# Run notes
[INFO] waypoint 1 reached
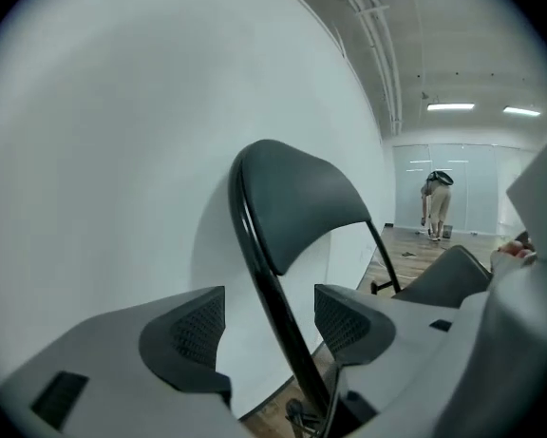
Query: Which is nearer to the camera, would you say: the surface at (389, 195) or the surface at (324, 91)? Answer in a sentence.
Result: Comparing the surface at (389, 195) with the surface at (324, 91), the nearer to the camera is the surface at (324, 91).
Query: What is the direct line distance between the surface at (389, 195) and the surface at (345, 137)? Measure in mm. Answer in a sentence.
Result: The straight-line distance between the surface at (389, 195) and the surface at (345, 137) is 3967 mm.
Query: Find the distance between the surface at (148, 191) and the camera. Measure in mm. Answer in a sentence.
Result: The camera's distance to the surface at (148, 191) comes out to 133 mm.
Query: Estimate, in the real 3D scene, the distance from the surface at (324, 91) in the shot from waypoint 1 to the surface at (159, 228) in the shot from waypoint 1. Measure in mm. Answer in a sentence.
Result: The vector from the surface at (324, 91) in the shot from waypoint 1 to the surface at (159, 228) in the shot from waypoint 1 has a length of 681 mm.
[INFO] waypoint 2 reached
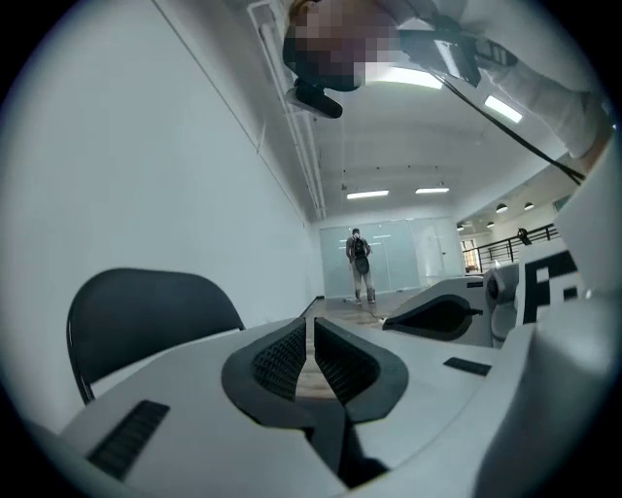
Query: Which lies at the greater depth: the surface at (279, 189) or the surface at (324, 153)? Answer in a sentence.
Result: Depth comparison of the surface at (279, 189) and the surface at (324, 153): the farther is the surface at (324, 153).
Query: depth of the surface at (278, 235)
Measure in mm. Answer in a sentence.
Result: From the lens, the surface at (278, 235) is about 1809 mm away.
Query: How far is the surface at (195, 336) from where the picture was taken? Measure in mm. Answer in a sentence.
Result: The camera's distance to the surface at (195, 336) comes out to 266 mm.
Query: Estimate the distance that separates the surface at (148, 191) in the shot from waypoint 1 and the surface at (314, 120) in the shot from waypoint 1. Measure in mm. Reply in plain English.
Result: Straight-line distance, the surface at (148, 191) in the shot from waypoint 1 to the surface at (314, 120) in the shot from waypoint 1: 459 mm.
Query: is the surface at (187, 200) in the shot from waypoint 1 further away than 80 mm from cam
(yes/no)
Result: Yes
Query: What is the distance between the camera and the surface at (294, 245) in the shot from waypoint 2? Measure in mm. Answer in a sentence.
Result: The surface at (294, 245) in the shot from waypoint 2 appears at a camera distance of 2517 mm.
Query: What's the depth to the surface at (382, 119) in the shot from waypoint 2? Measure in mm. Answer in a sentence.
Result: The surface at (382, 119) in the shot from waypoint 2 sits 2241 mm from the camera.
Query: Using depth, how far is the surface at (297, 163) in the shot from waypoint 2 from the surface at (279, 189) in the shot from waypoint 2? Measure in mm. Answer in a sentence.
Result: The segment joining the surface at (297, 163) in the shot from waypoint 2 and the surface at (279, 189) in the shot from waypoint 2 has a length of 1413 mm.
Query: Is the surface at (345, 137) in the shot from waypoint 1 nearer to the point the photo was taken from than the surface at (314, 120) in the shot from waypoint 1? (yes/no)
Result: No
